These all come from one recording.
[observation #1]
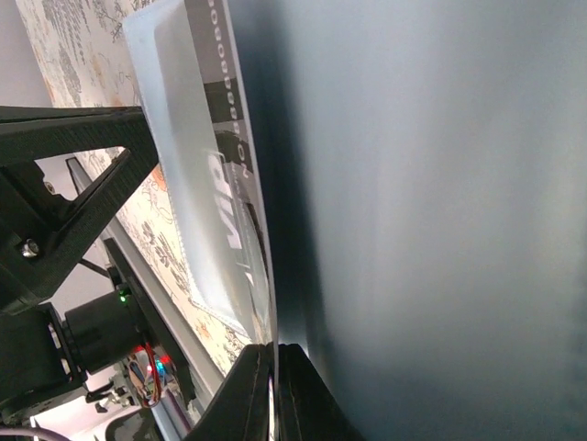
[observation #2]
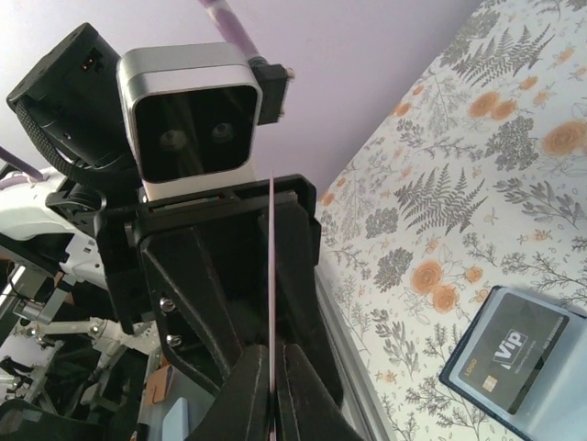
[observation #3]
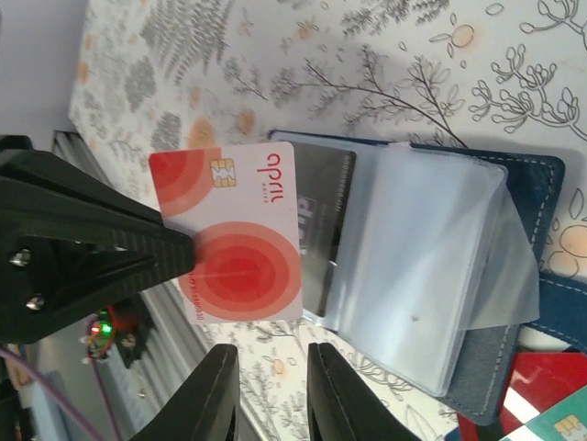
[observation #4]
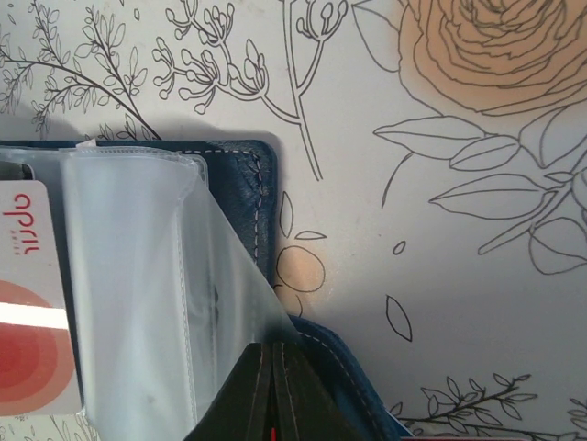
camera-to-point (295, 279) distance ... 3.7 inches.
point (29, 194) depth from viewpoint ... 4.5 inches.
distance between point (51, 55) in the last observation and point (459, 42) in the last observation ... 5.0 inches.
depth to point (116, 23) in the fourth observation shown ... 4.4 inches.
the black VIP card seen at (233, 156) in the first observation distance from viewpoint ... 3.2 inches.
